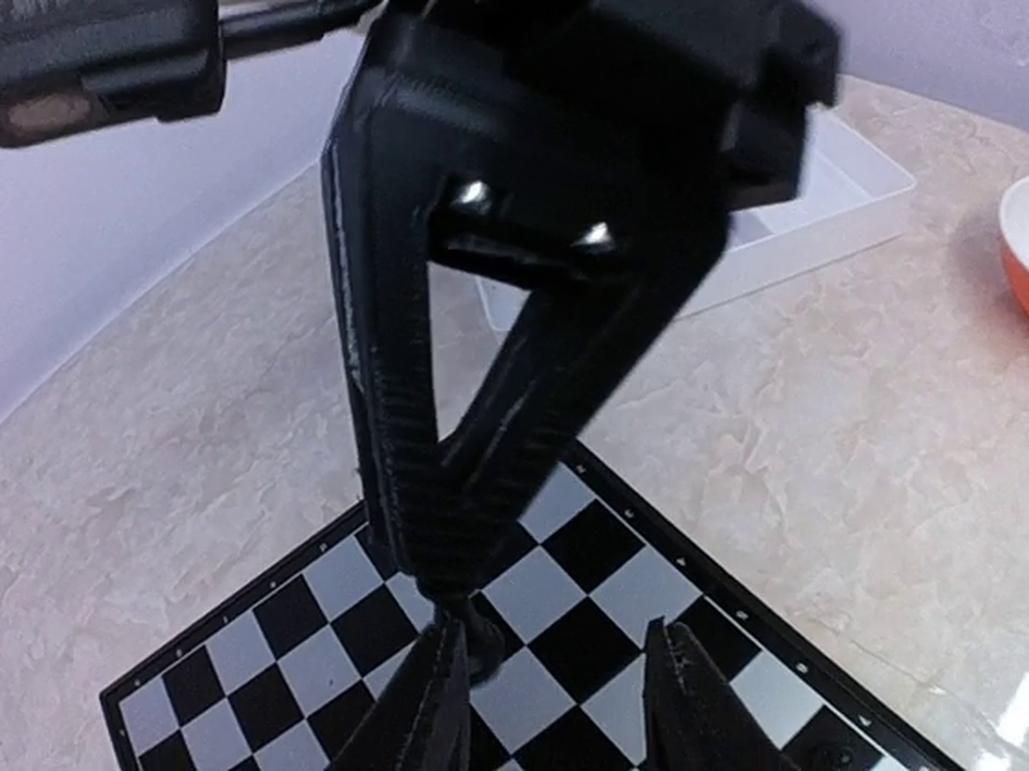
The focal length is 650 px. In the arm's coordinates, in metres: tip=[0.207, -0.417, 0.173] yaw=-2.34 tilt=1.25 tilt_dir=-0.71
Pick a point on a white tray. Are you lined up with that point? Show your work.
White tray: pixel (807, 228)
Spot straight below the gripper: (639, 762)
Offset right in the image ≈ 0.123 m
Offset up in the image ≈ 0.243 m
Image right, in the arm's axes = (cos(yaw), sin(yaw)) = (cos(-2.34), sin(-2.34)) = (-0.696, -0.718)
Image up, in the arm's axes = (-sin(yaw), cos(yaw)) = (0.718, -0.696)
Move = offset right × image right + offset up × image up = 0.123 × (-0.696, -0.718) + 0.243 × (0.718, -0.696) = (0.089, -0.257) m
New position = tip + move = (0.207, -0.417) + (0.089, -0.257) = (0.296, -0.674) m
Length of the move = √(0.089² + (-0.257)²) = 0.272 m
Lined up (within 0.02 m)? 0.272 ≥ 0.02, so no
